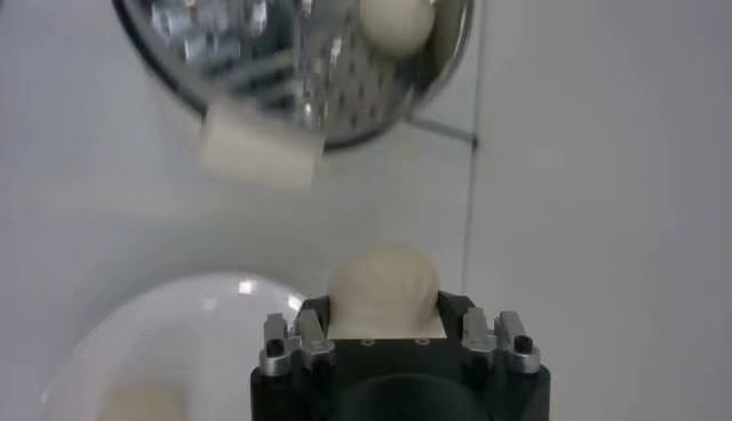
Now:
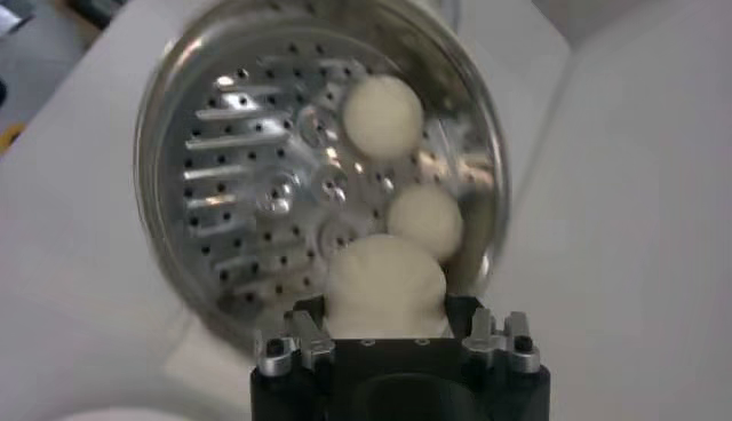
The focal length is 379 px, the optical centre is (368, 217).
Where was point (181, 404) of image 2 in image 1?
[239, 273]
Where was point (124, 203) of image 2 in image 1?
[112, 105]
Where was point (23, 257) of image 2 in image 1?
[43, 176]
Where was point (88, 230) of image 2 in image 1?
[90, 138]
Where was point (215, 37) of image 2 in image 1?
out of view
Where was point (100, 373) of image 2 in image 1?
[156, 262]
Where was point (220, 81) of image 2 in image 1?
out of view
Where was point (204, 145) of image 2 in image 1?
out of view
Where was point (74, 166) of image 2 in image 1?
[50, 81]
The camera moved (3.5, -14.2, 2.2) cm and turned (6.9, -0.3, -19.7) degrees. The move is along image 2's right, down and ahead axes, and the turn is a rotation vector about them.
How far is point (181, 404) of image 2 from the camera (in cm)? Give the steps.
In image 1: (239, 273)
Lens distortion: small
With the camera's turn undone = (239, 273) rotated by (-6.9, 0.3, 19.7) degrees = (220, 272)
Shift in y = 272 − 404 = -132 px
Pixels from centre = 272 − 217 = 55 px
Depth = (focal length × move down − pixels from centre × move ahead) ÷ shift = (379 × (-14.2) − 55 × 2.2) ÷ (-132) = (-5381.8 − 121) ÷ (-132) = -5502.8 ÷ (-132) = 41.7 cm
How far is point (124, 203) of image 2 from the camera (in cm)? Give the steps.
In image 1: (112, 105)
Lens distortion: small
With the camera's turn undone = (112, 105) rotated by (-6.9, 0.3, 19.7) degrees = (168, 78)
Shift in y = 78 − 203 = -125 px
Pixels from centre = 78 − 217 = -139 px
Depth = (focal length × move down − pixels from centre × move ahead) ÷ shift = (379 × (-14.2) − (-139) × 2.2) ÷ (-125) = (-5381.8 − (-305.8)) ÷ (-125) = -5076 ÷ (-125) = 40.6 cm
